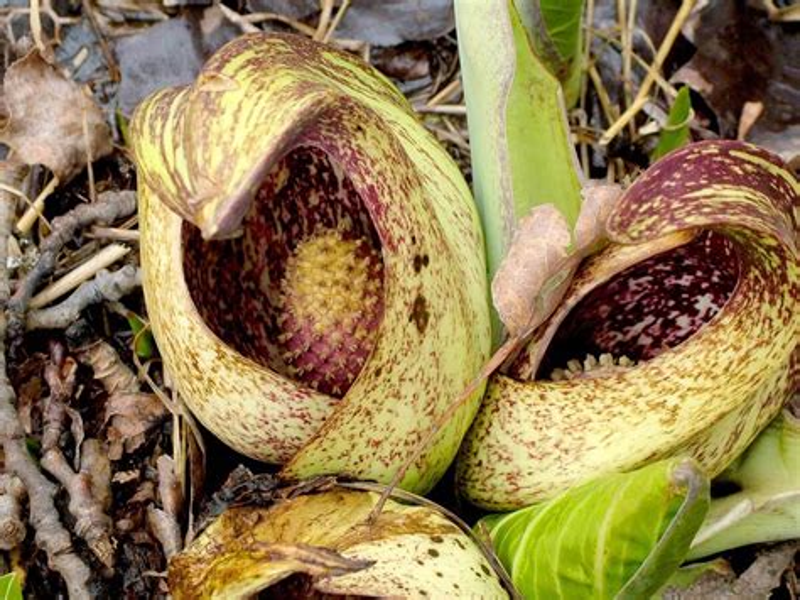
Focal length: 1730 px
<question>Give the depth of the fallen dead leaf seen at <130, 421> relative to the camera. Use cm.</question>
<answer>44.8 cm</answer>
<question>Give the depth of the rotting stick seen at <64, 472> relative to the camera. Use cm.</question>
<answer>42.9 cm</answer>
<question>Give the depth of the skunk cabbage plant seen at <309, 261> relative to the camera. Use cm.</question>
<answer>41.7 cm</answer>
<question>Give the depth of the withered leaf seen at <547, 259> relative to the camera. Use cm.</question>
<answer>38.2 cm</answer>
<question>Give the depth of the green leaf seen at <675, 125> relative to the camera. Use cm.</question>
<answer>47.4 cm</answer>
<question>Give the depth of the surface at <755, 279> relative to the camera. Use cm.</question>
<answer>38.4 cm</answer>
